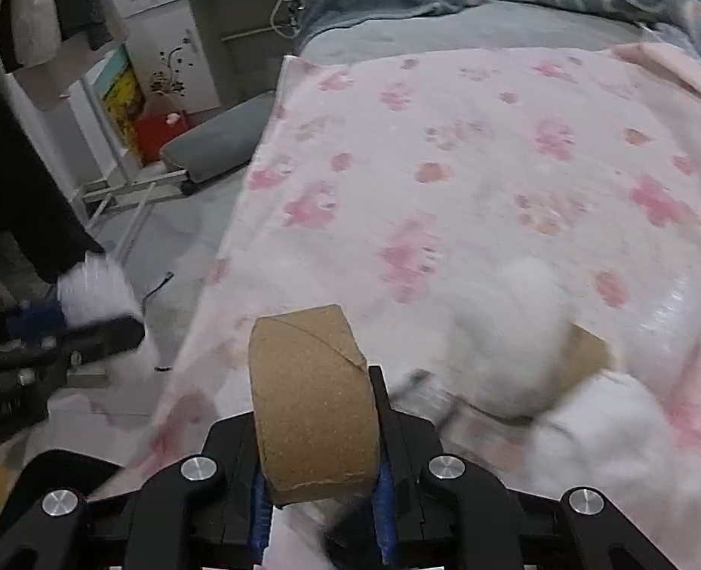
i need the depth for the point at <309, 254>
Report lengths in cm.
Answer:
31.5 cm.
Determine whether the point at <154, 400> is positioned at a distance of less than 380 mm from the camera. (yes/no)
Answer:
No.
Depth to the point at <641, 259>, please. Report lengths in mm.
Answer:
252 mm.
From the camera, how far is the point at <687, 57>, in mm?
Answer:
344 mm.
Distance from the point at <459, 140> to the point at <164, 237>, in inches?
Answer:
38.6 in.
